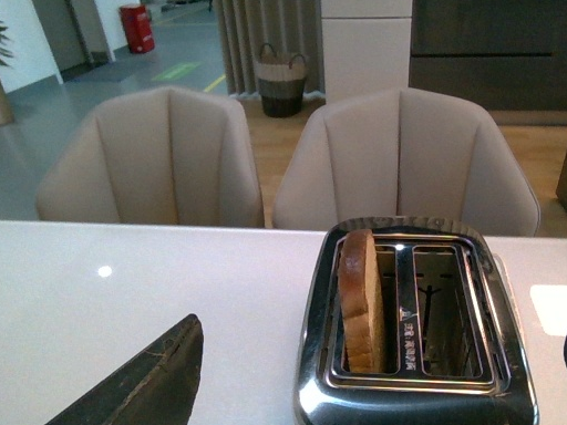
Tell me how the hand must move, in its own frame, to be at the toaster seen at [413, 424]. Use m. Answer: Right 0.030 meters / down 0.148 meters / forward 0.086 meters
